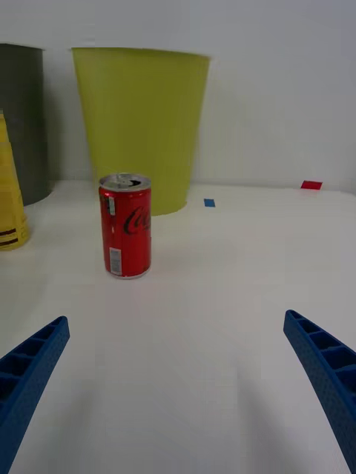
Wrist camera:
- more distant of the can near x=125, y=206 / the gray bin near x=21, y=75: The gray bin.
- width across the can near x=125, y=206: 49 millimetres.
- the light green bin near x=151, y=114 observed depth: 384 millimetres.
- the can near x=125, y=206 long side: 113 millimetres.
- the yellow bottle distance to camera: 352 millimetres.
